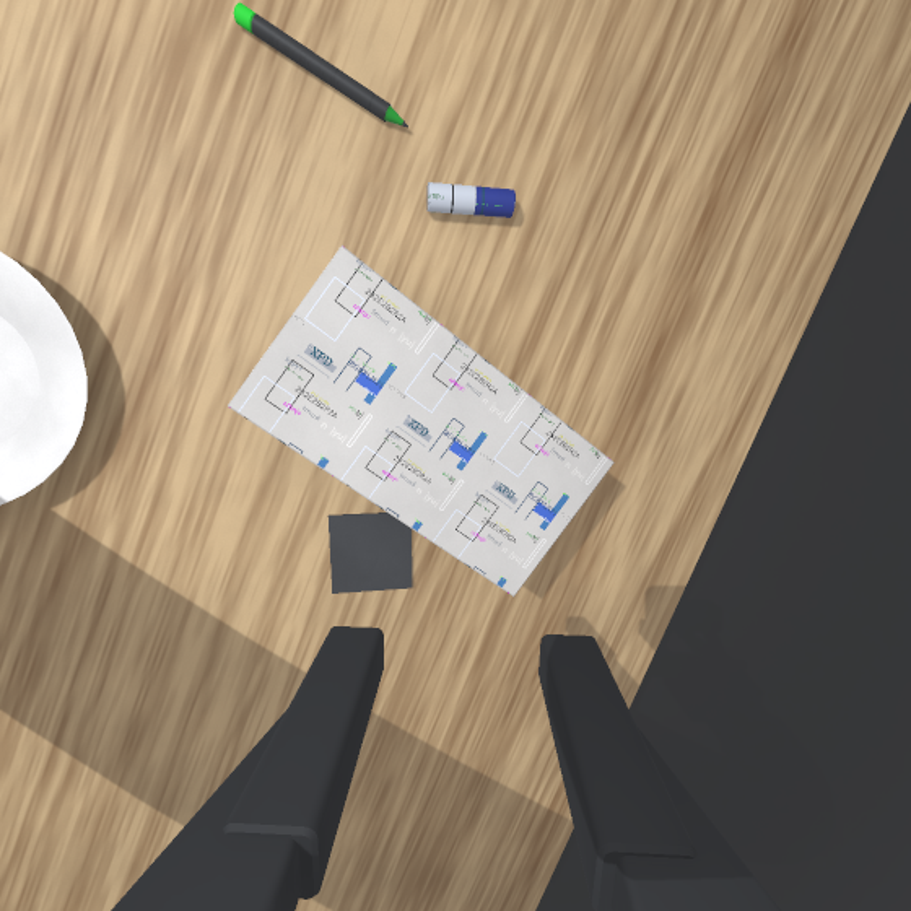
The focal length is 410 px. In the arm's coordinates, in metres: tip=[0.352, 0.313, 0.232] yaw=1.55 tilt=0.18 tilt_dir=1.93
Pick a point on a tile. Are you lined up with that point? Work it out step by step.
Tile: at (370, 552)
Going straight down, the gripper lands at: (421, 494)
Offset right in the picture ~ -0.029 m
Offset up in the picture ~ -0.050 m
Picture right, in the arm's axes = (cos(yaw), sin(yaw)) = (cos(1.55), sin(1.55)) = (0.021, 1.000)
Picture up, in the arm's axes = (-sin(yaw), cos(yaw)) = (-1.000, 0.021)
Move = offset right * picture right + offset up * picture up = -0.029 * (0.021, 1.000) + (-0.050) * (-1.000, 0.021) = (0.049, -0.030) m
New position = tip + move = (0.352, 0.313) + (0.049, -0.030) = (0.401, 0.283) m
Distance to move = sqrt(0.049**2 + (-0.030)**2) = 0.057 m
Lined up (within 0.02 m)? 0.057 >= 0.02, so no
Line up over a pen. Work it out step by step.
Pen: at (316, 64)
Going straight down, the gripper lands at: (421, 494)
Offset right in the picture ~ -0.056 m
Offset up in the picture ~ 0.222 m
Picture right, in the arm's axes = (cos(yaw), sin(yaw)) = (cos(1.55), sin(1.55)) = (0.021, 1.000)
Picture up, in the arm's axes = (-sin(yaw), cos(yaw)) = (-1.000, 0.021)
Move = offset right * picture right + offset up * picture up = -0.056 * (0.021, 1.000) + 0.222 * (-1.000, 0.021) = (-0.223, -0.051) m
New position = tip + move = (0.352, 0.313) + (-0.223, -0.051) = (0.129, 0.262) m
Distance to move = sqrt((-0.223)**2 + (-0.051)**2) = 0.229 m
Lined up before moving (within 0.02 m)? 0.229 >= 0.02, so no
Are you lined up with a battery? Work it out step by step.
Battery: at (470, 200)
Going straight down, the gripper lands at: (421, 494)
Offset right in the picture ~ 0.028 m
Offset up in the picture ~ 0.160 m
Picture right, in the arm's axes = (cos(yaw), sin(yaw)) = (cos(1.55), sin(1.55)) = (0.021, 1.000)
Picture up, in the arm's axes = (-sin(yaw), cos(yaw)) = (-1.000, 0.021)
Move = offset right * picture right + offset up * picture up = 0.028 * (0.021, 1.000) + 0.160 * (-1.000, 0.021) = (-0.159, 0.031) m
New position = tip + move = (0.352, 0.313) + (-0.159, 0.031) = (0.193, 0.344) m
Distance to move = sqrt((-0.159)**2 + 0.031**2) = 0.162 m
Lined up (within 0.02 m)? 0.162 >= 0.02, so no
